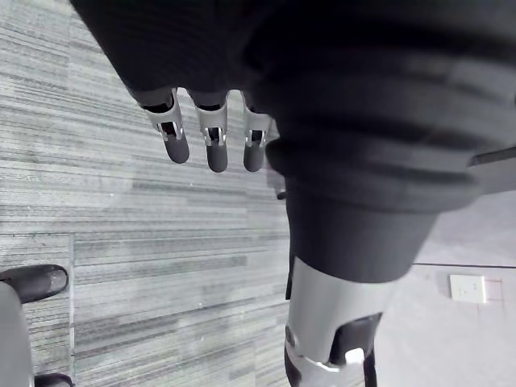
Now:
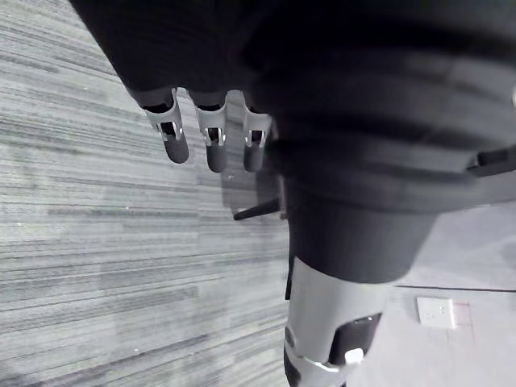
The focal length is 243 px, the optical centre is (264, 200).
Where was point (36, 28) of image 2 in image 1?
hidden
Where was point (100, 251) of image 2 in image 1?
[171, 220]
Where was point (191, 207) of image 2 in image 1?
[240, 186]
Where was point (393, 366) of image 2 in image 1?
[422, 338]
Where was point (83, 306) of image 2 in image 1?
[160, 265]
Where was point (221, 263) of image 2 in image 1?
[265, 237]
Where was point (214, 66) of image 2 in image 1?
on the gripper
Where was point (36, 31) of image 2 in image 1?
hidden
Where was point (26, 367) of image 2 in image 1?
[118, 311]
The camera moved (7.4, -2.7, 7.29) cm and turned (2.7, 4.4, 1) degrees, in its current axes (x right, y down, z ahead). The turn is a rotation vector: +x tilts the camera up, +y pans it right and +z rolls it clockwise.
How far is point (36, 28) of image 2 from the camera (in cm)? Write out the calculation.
In image 1: hidden, so can't triangulate
Estimated depth: about 54.1 cm
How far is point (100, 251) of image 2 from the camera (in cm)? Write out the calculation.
In image 1: (171, 220)
Lens distortion: small
Without the rotation = (171, 220) rotated by (-2.7, -4.4, -1) degrees = (149, 234)
Disparity in x = 149 - 100 = 49 px
Pixels from centre = 149 - 264 = -115 px
Depth = (focal length * move right - pixels from centre * move ahead) / disparity = (243 * 7.4 - (-115) * 7.29) / 49 = (1798.2 - (-838.35)) / 49 = 2636.55 / 49 = 53.8 cm
